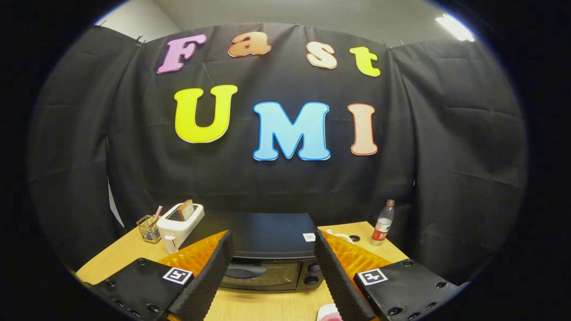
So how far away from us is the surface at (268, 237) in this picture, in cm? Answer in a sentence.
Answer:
It's about 36.7 cm away.
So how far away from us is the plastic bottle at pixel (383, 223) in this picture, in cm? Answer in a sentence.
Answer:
It's about 52.8 cm away.
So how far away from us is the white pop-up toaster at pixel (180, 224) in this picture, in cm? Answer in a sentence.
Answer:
It's about 39.3 cm away.
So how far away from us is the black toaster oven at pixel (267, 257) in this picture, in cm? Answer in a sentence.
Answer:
It's about 27.8 cm away.
